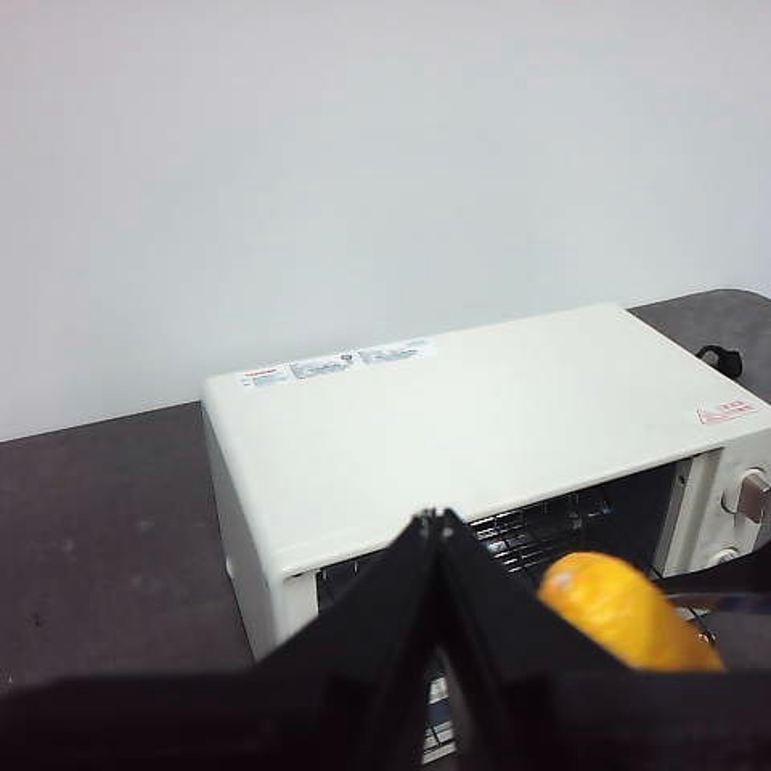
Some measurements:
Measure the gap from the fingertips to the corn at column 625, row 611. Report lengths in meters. That's about 0.169 meters.
